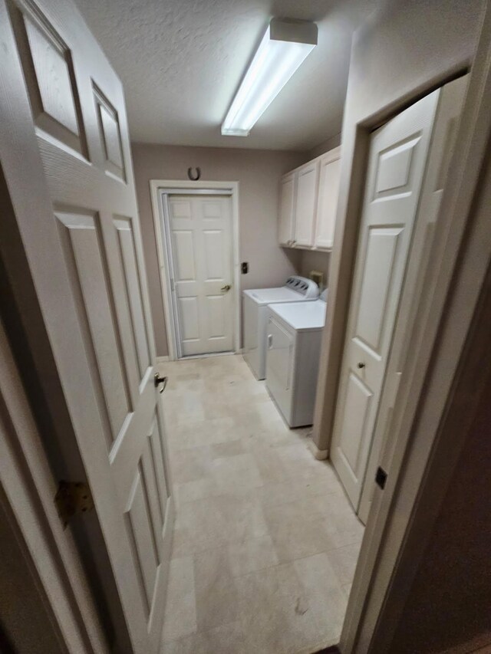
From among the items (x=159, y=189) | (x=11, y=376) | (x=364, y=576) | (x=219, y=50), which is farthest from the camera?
(x=159, y=189)

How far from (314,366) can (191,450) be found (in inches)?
45.0

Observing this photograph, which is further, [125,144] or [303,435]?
[303,435]

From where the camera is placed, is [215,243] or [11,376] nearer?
[11,376]

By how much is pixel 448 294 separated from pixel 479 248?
0.30 ft

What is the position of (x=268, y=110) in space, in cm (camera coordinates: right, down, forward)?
(17, -161, 200)

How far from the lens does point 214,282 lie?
130 inches

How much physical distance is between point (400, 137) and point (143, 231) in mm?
2556

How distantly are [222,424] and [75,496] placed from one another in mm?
1850

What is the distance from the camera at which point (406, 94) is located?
3.32 ft

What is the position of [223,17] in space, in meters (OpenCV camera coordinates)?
(-0.09, -1.30, 1.12)

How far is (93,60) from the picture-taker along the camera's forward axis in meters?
0.72

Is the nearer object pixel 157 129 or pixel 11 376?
pixel 11 376

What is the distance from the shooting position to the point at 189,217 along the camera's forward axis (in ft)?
9.95

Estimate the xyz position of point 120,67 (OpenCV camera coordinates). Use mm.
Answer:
(-677, -1407, 1454)

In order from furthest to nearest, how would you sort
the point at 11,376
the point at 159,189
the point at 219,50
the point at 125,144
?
the point at 159,189
the point at 219,50
the point at 125,144
the point at 11,376

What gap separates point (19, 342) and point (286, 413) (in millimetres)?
2099

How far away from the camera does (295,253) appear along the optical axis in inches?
134

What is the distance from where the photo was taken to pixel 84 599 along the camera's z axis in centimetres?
59

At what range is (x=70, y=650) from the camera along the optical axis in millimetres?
544

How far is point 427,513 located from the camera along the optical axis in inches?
26.0

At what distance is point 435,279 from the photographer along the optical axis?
58cm

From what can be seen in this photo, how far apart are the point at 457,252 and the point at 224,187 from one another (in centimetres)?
290
